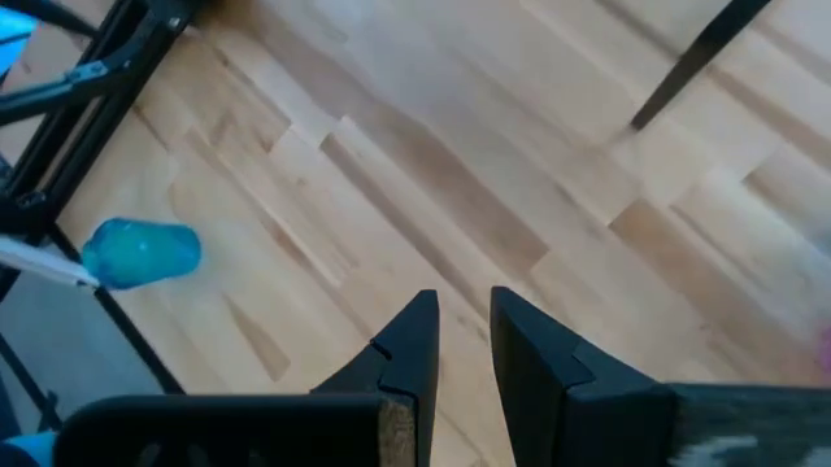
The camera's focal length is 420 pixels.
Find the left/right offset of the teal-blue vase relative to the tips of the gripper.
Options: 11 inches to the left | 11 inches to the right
11 inches to the left
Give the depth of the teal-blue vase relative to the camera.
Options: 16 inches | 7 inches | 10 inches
16 inches
